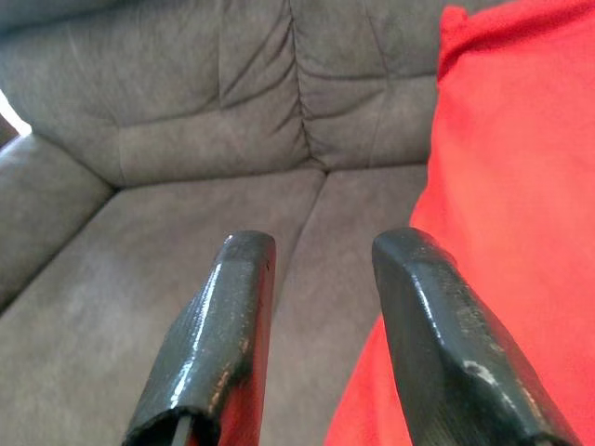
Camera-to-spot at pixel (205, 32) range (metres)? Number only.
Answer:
0.607
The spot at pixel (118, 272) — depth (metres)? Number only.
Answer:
0.577
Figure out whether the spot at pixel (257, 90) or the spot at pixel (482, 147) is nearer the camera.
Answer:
spot at pixel (482, 147)
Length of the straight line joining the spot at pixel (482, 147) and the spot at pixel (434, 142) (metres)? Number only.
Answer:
0.064
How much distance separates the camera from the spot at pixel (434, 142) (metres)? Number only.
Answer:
0.422
